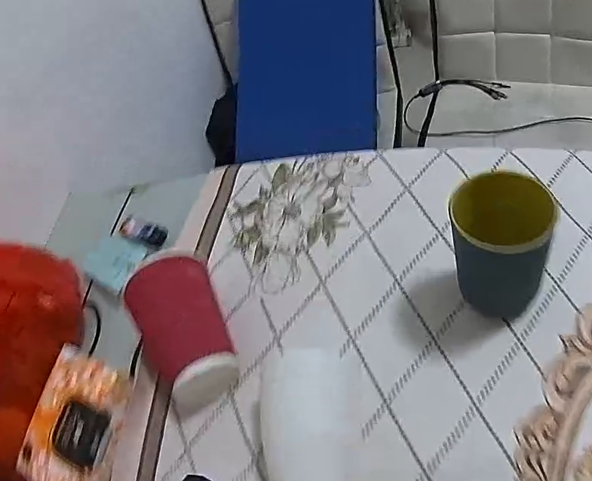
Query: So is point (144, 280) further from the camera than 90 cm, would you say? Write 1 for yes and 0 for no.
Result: 0
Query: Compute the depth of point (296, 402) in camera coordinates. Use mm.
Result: 284 mm
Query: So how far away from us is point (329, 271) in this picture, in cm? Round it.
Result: 41 cm
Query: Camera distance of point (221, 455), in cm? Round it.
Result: 34 cm
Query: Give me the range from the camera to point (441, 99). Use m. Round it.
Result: 0.98 m
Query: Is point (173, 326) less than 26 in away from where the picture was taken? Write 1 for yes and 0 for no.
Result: 1
